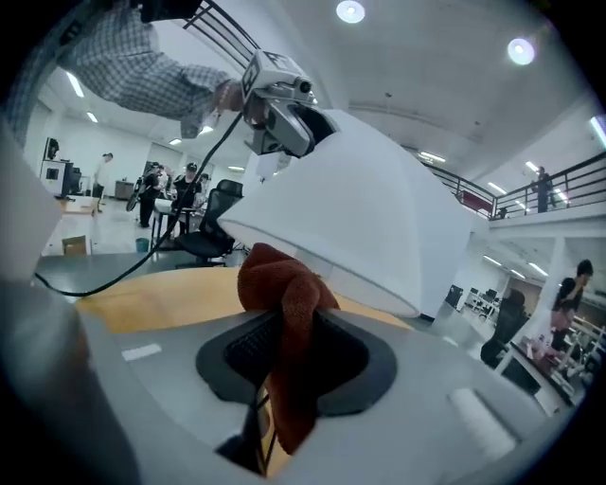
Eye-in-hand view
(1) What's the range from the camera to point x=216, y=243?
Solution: It's 133cm away.
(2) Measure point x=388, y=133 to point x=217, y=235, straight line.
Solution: Around 692cm.
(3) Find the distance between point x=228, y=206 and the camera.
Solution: 145cm or so.
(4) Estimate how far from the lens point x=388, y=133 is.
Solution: Point x=388, y=133 sits about 449cm away.
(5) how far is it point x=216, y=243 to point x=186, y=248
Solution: It comes to 32cm.
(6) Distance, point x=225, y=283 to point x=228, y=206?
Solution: Straight line: 132cm.
